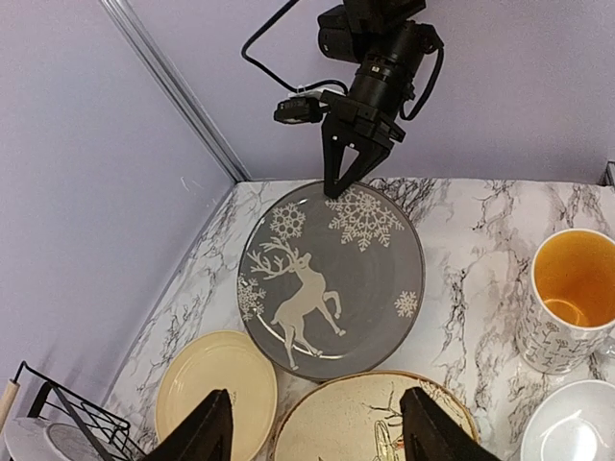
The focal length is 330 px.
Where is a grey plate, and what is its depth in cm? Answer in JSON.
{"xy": [332, 278], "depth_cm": 33.5}
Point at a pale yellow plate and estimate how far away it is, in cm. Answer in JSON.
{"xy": [223, 359], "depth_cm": 40.6}
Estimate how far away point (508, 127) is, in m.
0.374
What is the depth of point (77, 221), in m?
0.449
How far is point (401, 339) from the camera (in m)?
0.277
